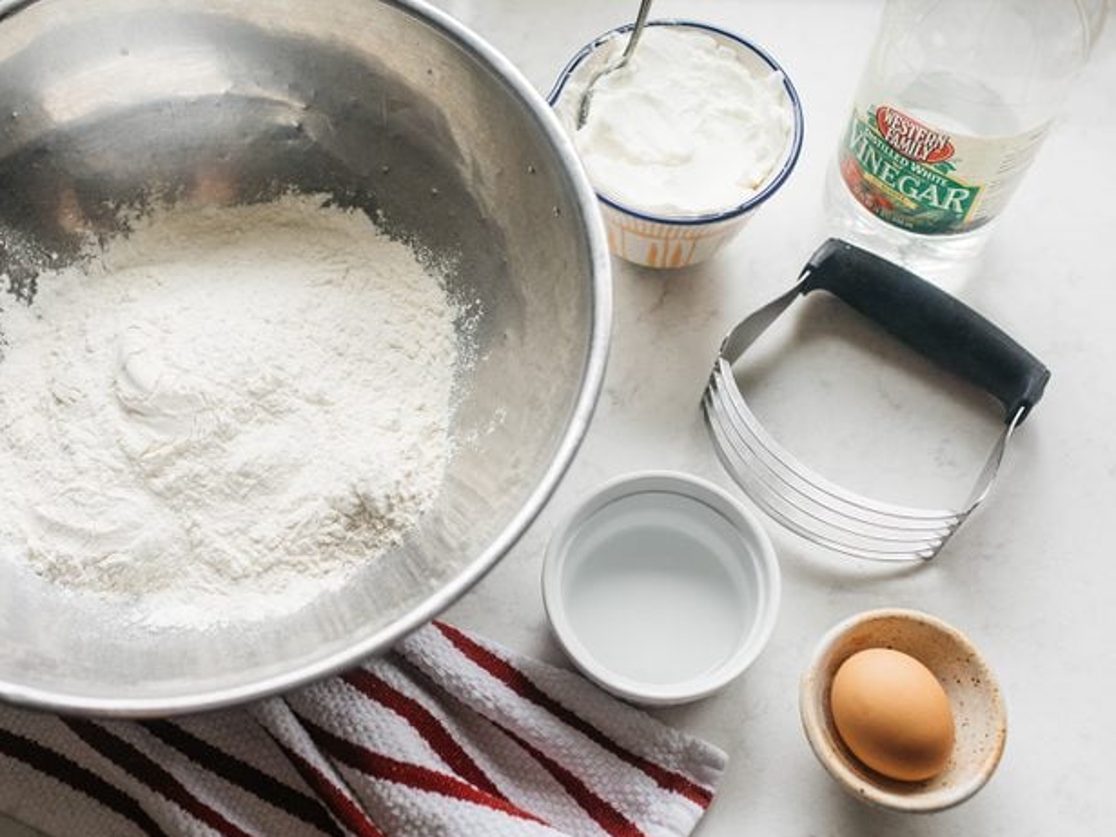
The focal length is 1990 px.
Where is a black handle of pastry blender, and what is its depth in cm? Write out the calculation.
Pixel: (930, 324)
Edge pixels: (815, 253), (1042, 393)
Span in pixels = √((1042 − 815)² + (393 − 253)²) = 267 px
Actual span ≈ 10.5 cm
Depth = focal length × actual span ÷ span in pixels = 1990 × 10.5 ÷ 267 = 78.3 cm
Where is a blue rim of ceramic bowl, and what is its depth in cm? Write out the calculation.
Pixel: (734, 39)
Edge pixels: (581, 48), (784, 180)
Span in pixels = √((784 − 581)² + (180 − 48)²) = 242 px
Actual span ≈ 9.4 cm
Depth = focal length × actual span ÷ span in pixels = 1990 × 9.4 ÷ 242 = 77.3 cm
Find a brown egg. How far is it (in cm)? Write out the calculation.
Pixel: (893, 714)
Edge pixels: (848, 658), (939, 772)
Span in pixels = √((939 − 848)² + (772 − 658)²) = 146 px
Actual span ≈ 5.1 cm
Depth = focal length × actual span ÷ span in pixels = 1990 × 5.1 ÷ 146 = 69.5 cm
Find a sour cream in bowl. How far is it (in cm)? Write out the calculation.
Pixel: (679, 137)
Edge pixels: (675, 20), (685, 264)
Span in pixels = √((685 − 675)² + (264 − 20)²) = 244 px
Actual span ≈ 9.5 cm
Depth = focal length × actual span ÷ span in pixels = 1990 × 9.5 ÷ 244 = 77.5 cm
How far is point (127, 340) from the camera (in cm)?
74.2
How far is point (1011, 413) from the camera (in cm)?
77.7
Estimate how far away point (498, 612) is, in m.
0.761
